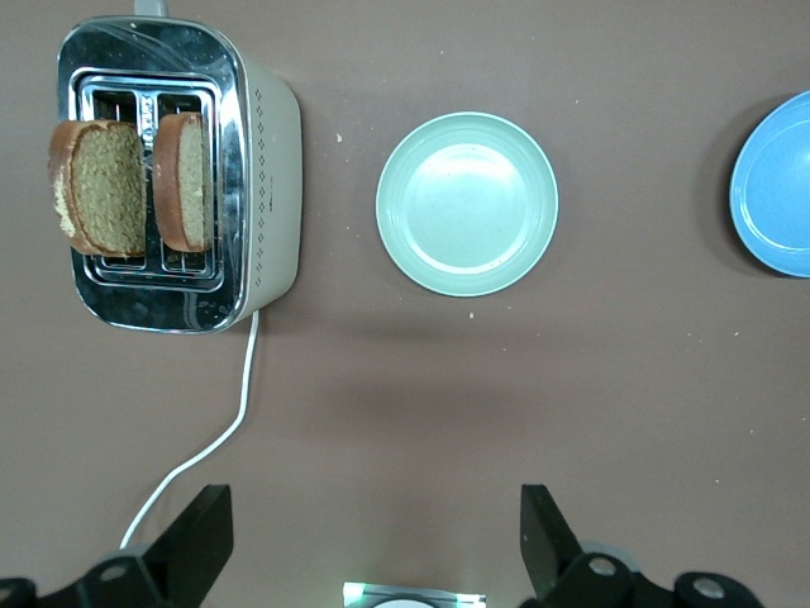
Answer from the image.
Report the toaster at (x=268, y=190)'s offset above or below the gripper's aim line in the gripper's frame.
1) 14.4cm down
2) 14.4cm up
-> 2
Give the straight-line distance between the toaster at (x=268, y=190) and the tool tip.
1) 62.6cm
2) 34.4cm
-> 2
